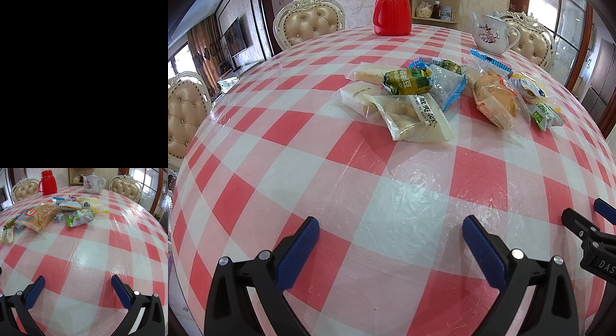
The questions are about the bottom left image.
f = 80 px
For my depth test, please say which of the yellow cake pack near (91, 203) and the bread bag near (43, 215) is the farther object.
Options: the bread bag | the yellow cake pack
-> the yellow cake pack
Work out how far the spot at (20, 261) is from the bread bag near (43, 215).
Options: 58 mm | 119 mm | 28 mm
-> 119 mm
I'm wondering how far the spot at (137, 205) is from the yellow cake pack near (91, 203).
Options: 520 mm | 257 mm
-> 520 mm
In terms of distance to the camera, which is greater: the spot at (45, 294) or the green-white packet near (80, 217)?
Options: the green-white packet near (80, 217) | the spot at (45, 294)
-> the green-white packet near (80, 217)
